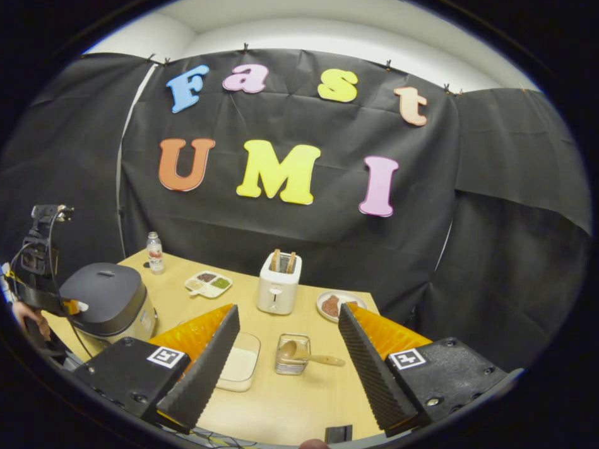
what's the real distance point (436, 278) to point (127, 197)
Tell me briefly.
Looks like 179.8 centimeters.
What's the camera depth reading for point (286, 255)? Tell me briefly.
Roughly 74.8 centimeters.
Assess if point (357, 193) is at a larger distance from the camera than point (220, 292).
Yes
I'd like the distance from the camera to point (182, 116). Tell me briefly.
78.1 centimeters.
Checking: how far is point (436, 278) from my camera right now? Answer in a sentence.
Point (436, 278) sits about 86.6 centimeters away.
